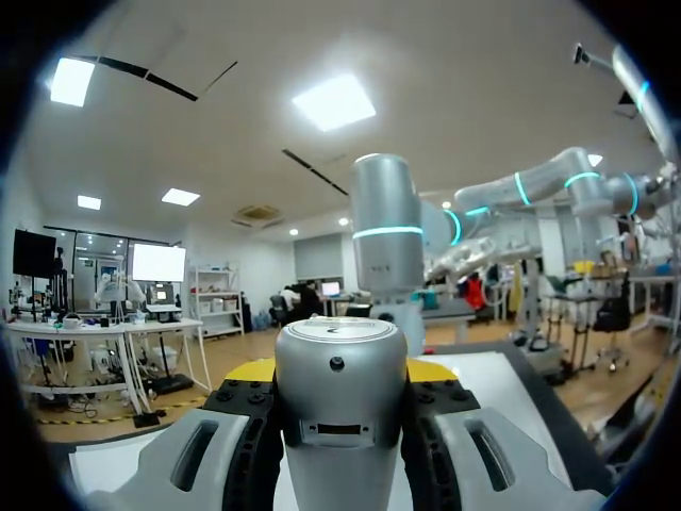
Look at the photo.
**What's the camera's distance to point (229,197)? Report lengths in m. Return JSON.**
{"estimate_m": 3.41}

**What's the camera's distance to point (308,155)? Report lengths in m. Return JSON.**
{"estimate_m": 2.59}

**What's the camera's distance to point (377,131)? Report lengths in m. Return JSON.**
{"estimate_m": 2.19}

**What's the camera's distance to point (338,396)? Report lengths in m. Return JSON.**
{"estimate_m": 0.07}

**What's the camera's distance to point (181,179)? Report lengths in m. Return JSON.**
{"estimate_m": 2.49}

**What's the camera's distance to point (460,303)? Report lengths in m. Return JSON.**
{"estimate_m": 2.02}

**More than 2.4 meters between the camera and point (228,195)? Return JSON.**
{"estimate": true}

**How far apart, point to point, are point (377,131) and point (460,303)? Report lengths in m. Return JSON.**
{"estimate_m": 2.04}

